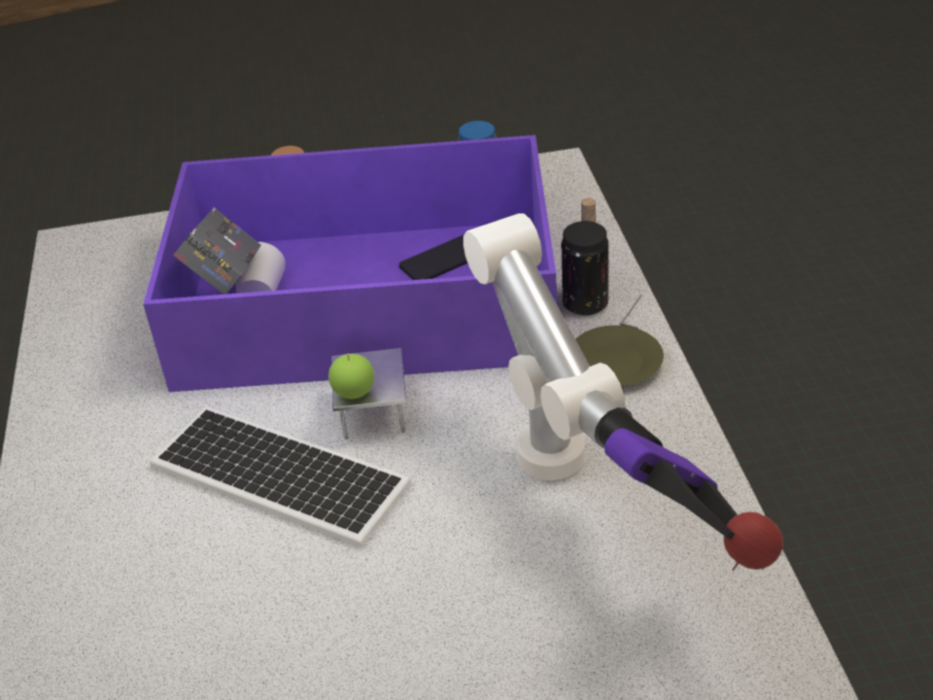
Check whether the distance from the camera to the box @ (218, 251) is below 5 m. Yes.
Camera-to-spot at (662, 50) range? 4.3 m.
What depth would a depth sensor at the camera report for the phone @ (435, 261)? 2.1 m.
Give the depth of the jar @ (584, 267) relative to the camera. 1.9 m.
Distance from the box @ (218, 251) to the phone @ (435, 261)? 0.4 m.
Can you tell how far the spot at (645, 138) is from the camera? 3.8 m.
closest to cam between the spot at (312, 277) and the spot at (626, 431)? The spot at (626, 431).
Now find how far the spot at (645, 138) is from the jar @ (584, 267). 2.0 m.
